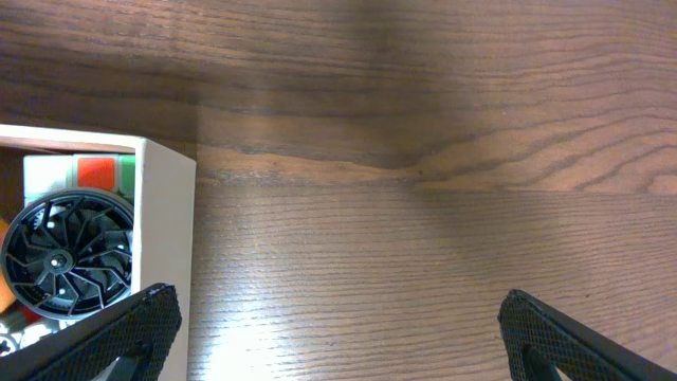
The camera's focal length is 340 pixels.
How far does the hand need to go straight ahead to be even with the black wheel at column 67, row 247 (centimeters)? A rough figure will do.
4 centimeters
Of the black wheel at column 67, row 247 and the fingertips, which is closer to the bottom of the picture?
the fingertips
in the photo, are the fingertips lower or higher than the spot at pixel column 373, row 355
higher
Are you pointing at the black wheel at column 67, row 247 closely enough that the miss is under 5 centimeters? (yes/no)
no
